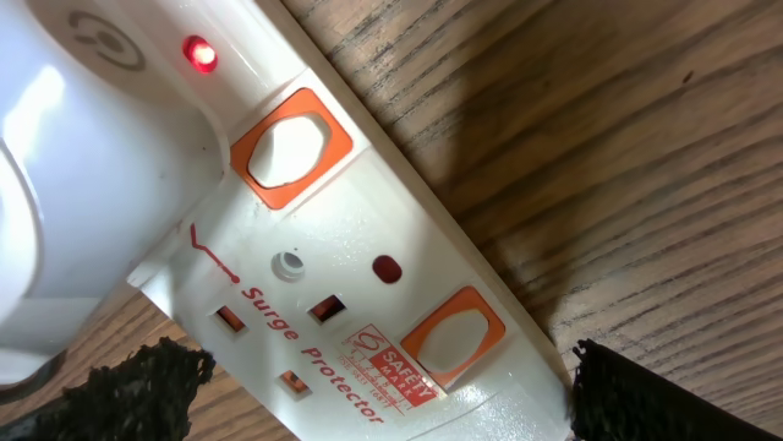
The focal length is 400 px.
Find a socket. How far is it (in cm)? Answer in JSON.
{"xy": [366, 282], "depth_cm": 8.5}
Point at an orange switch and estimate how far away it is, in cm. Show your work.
Pixel: (291, 146)
Opposite edges: (248, 184), (332, 115)
Apparent size = sqrt((332 - 248)^2 + (184 - 115)^2) = 109 px
Actual size ≈ 2.2 cm
Depth = focal length * actual size / apparent size = 400 * 2.2 / 109 = 8.1 cm
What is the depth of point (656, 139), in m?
0.090
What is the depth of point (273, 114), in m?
0.076
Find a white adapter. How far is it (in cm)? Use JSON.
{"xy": [74, 184], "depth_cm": 4.8}
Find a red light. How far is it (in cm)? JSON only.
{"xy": [200, 54], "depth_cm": 7.2}
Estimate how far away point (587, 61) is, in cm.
8.6
